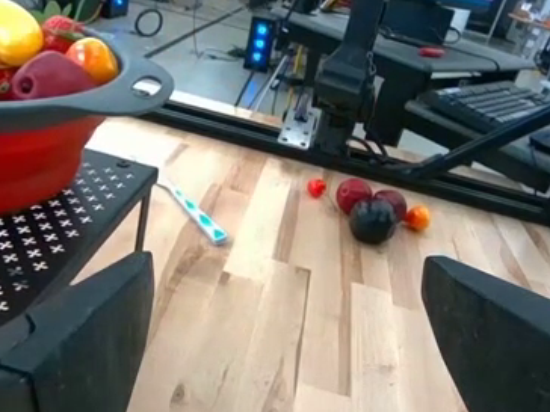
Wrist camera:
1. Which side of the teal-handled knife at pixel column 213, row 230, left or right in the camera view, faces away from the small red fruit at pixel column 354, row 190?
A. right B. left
B
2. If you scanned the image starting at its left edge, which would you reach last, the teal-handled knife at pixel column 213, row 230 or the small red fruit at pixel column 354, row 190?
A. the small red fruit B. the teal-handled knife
A
